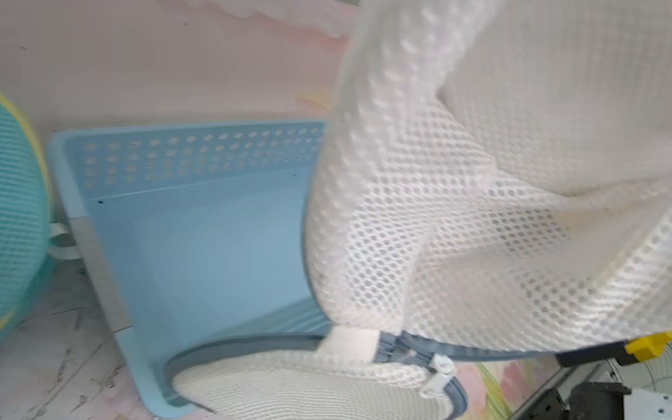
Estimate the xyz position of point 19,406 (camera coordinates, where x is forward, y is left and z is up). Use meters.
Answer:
(0.313, 0.219, -0.132)

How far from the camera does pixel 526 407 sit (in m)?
0.531

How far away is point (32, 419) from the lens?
31.2 cm

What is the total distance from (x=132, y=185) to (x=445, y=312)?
0.359 meters

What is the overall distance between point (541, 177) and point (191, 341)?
0.350 metres

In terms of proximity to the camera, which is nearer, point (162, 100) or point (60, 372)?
point (60, 372)

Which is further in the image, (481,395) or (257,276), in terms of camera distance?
(481,395)

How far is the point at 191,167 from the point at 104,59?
14.6 cm

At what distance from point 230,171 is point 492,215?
0.387 m

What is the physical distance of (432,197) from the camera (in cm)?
10.8

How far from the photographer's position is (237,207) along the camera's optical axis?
463 millimetres

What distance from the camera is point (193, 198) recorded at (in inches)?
17.46

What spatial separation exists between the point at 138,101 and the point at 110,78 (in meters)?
0.031

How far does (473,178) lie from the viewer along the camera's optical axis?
108mm

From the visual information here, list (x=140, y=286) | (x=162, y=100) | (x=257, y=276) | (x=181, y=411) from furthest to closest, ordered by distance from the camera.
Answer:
(x=162, y=100) > (x=257, y=276) > (x=140, y=286) > (x=181, y=411)

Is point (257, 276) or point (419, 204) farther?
point (257, 276)

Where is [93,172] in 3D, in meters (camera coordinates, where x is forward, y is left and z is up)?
(0.374, 0.193, 0.025)

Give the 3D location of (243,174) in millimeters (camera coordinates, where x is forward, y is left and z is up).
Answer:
(483, 98, 35)

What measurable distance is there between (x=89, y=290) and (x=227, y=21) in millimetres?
375

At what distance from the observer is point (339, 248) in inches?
4.24

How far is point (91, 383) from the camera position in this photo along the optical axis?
336mm

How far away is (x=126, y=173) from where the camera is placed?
15.56 inches

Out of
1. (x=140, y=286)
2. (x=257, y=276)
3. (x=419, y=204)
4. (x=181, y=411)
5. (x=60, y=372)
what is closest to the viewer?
(x=419, y=204)
